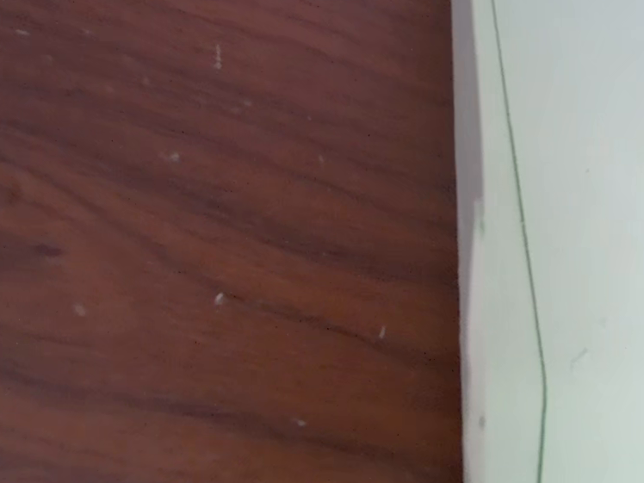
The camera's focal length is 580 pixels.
**Would you say the point at <399, 88> sits under 0.2 meters away from the camera? (Y/N)**
Y

**In this picture, how far from the camera is the point at <592, 424>?**
Roughly 0.120 meters

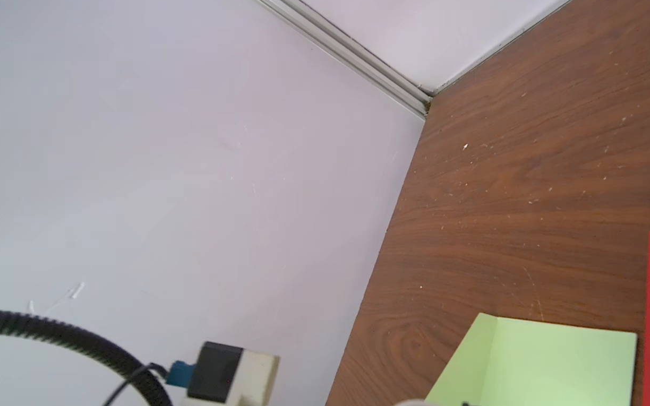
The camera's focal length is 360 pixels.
**Would you say the point at <559, 115> sits under 0.1 meters away from the camera? (Y/N)**
N

**In this picture, how far from the camera is the point at <245, 272>?**
Roughly 0.588 meters

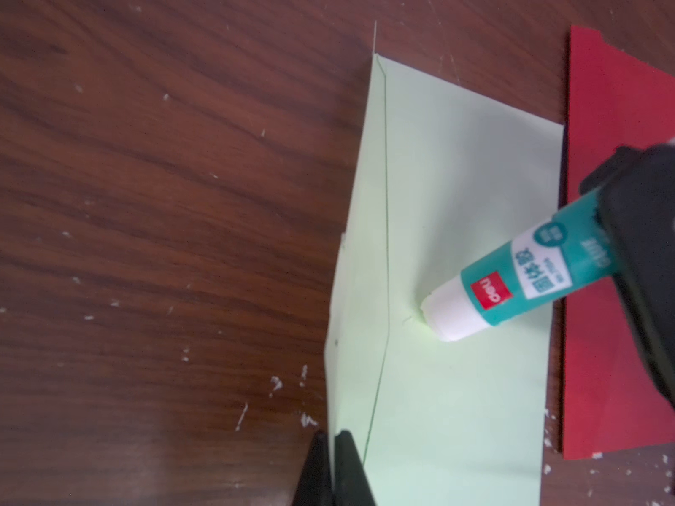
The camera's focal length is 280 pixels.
**Would you say the point at <425, 141> sits under 0.3 meters away from the camera? (Y/N)**
Y

**In this picture, how far from the camera is the point at <230, 236>?**
Roughly 0.102 meters

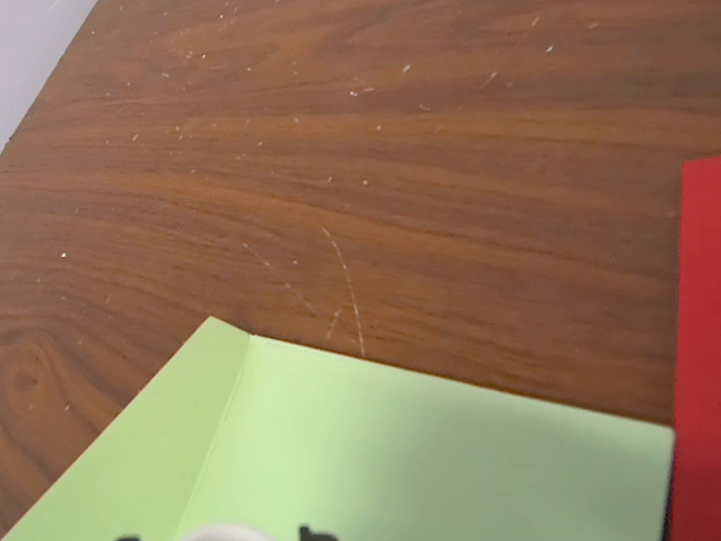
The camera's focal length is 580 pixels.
**Would you say the point at <570, 195> sits under 0.15 meters away from the camera? (Y/N)**
N

**In this picture, how far from the camera is the point at <547, 194>?**
Roughly 0.195 meters

